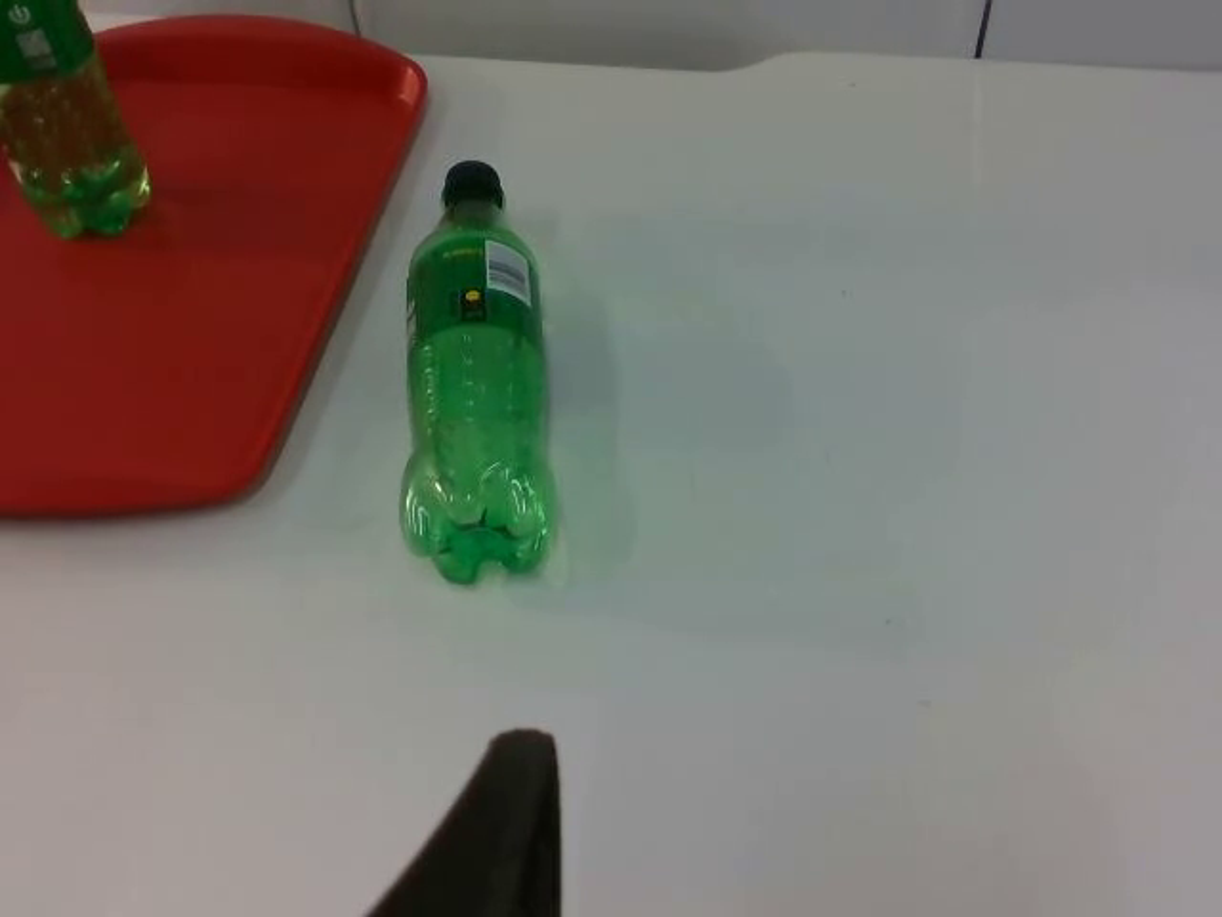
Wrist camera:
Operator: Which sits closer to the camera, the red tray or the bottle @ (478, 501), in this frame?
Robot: The bottle is closer.
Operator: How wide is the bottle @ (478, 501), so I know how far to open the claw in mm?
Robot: 57 millimeters or so.
